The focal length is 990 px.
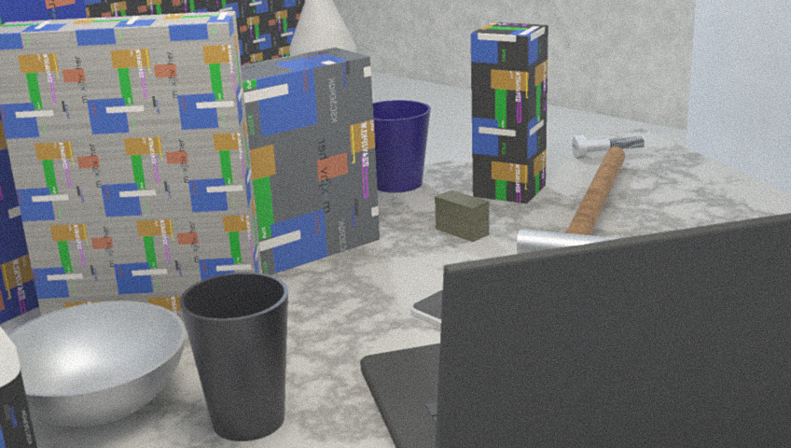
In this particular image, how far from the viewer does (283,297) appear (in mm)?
721

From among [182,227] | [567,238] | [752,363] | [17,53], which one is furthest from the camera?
[567,238]

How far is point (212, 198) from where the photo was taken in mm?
864

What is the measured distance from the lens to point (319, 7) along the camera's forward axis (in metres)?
1.119

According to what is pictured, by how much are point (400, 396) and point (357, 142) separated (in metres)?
0.344

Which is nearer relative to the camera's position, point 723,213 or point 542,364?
point 542,364

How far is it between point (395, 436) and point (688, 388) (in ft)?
0.712

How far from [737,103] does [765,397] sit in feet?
2.601

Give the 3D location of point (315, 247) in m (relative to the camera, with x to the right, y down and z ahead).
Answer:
(-0.084, 0.025, 1.039)

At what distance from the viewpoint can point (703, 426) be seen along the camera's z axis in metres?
0.647

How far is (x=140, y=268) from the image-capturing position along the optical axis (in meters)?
0.886

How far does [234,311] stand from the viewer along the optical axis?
77.0 centimetres

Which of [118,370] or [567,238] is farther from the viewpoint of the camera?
[567,238]

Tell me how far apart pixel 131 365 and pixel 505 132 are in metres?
0.519

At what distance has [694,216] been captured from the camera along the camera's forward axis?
43.84 inches

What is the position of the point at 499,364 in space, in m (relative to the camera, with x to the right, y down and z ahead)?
(0.060, 0.080, 0.566)

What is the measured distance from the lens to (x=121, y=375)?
832 mm
